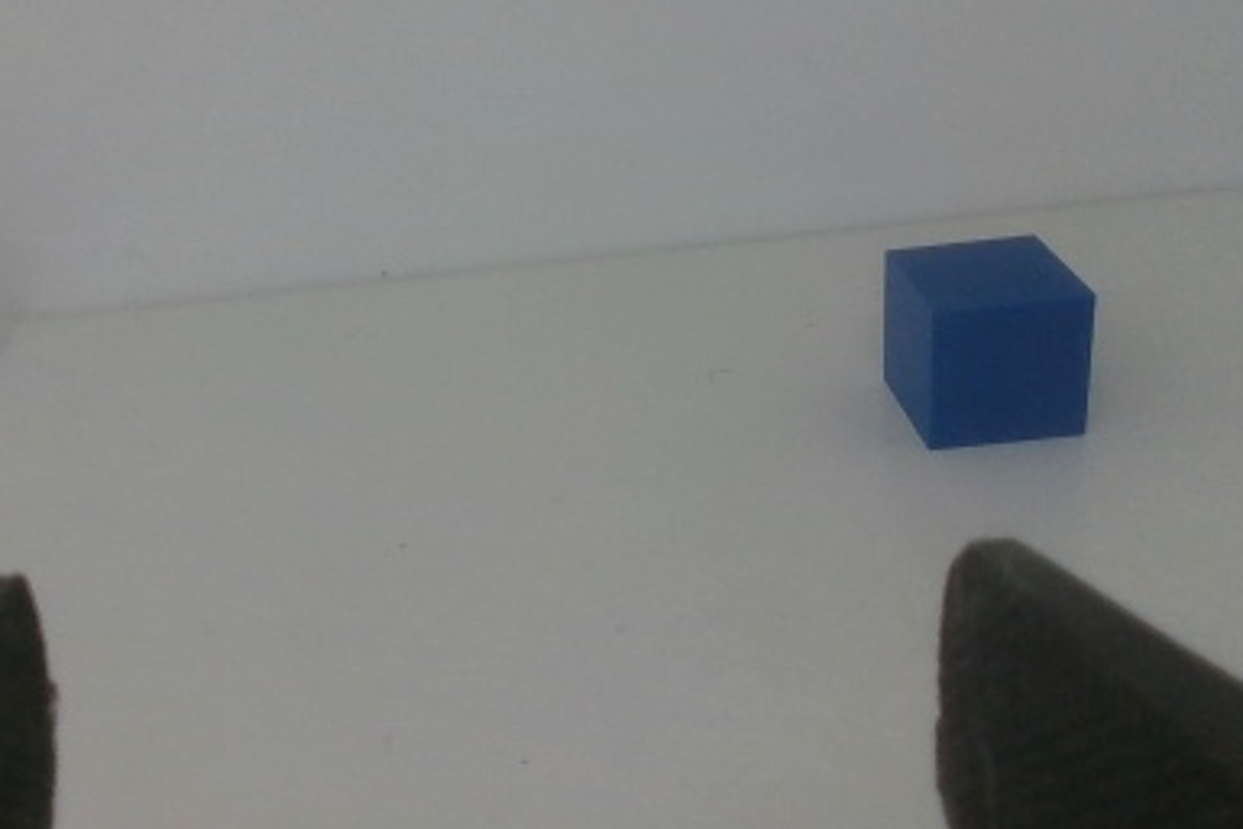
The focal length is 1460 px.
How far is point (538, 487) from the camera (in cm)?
48.9
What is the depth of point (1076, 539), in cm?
43.0
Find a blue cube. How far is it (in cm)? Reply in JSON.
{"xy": [988, 341], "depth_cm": 46.1}
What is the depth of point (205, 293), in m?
0.65
